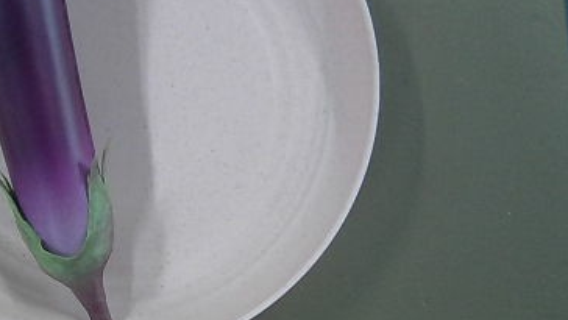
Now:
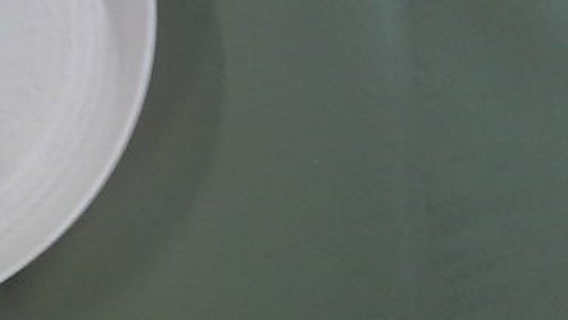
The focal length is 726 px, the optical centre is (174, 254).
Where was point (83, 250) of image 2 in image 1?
[298, 290]
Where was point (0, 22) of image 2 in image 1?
[227, 87]
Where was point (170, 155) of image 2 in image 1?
[377, 205]
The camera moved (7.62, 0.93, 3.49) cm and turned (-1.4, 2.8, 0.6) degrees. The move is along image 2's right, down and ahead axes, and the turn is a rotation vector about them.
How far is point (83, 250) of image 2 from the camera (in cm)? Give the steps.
In image 1: (298, 290)
Lens distortion: small
Without the rotation = (298, 290) rotated by (1.4, -2.8, -0.6) degrees = (262, 271)
Parallax in x = 262 - 83 = 179 px
Pixels from centre = 262 - 174 = 88 px
Depth = (focal length * move right - pixels from centre * move ahead) / parallax = (726 * 7.62 - 88 * 3.49) / 179 = (5532.12 - 307.12) / 179 = 5225 / 179 = 29.2 cm
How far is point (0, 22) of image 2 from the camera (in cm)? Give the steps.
In image 1: (227, 87)
Lens distortion: small
Without the rotation = (227, 87) rotated by (1.4, -2.8, -0.6) degrees = (190, 68)
Parallax in x = 190 - 0 = 190 px
Pixels from centre = 190 - 174 = 16 px
Depth = (focal length * move right - pixels from centre * move ahead) / parallax = (726 * 7.62 - 16 * 3.49) / 190 = (5532.12 - 55.84) / 190 = 5476.28 / 190 = 28.8 cm
